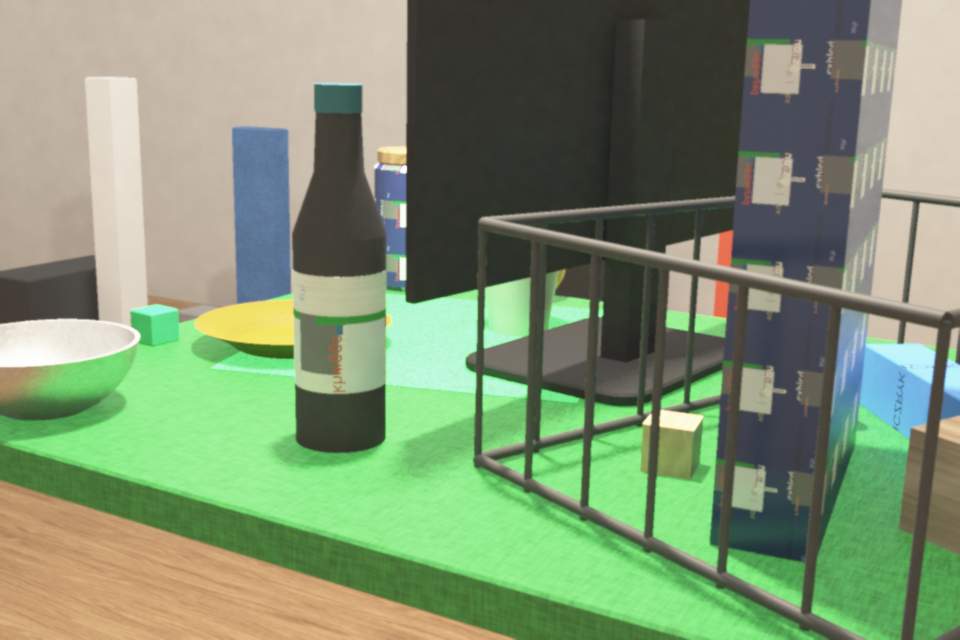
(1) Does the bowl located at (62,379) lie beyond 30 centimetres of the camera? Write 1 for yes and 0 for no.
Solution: 1
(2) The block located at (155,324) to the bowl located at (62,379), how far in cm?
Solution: 23.1 centimetres
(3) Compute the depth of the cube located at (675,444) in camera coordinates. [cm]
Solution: 66.9 centimetres
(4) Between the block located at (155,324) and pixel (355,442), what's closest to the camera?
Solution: Pixel (355,442)
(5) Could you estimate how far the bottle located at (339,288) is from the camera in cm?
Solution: 67.7 centimetres
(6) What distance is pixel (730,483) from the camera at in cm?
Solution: 51.8 centimetres
